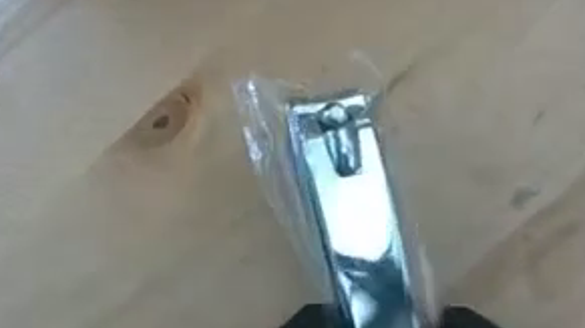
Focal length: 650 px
(1) What's the camera depth reading for point (5, 113) (centimeters)? Tell me briefly.
Solution: Somewhere near 12.5 cm.
(2) The wrapped nail clipper located at (362, 236) is how far from the camera (centimeters)? Tell me briefly.
Solution: It's about 9.6 cm away.
(3) Estimate depth: point (204, 196). [centimeters] Tell me briefly.
Solution: Roughly 11.5 cm from the viewpoint.
(4) Point (348, 206): less than 8 cm from camera?
Solution: nope
(5) Work out how far point (388, 310) is from the camera's viewpoint. [centimeters] Tell me briefly.
Solution: 9.3 cm.
(6) Distance of point (312, 282) from the lens (centimeters)? Tell me briefly.
Solution: That's 10.7 cm.
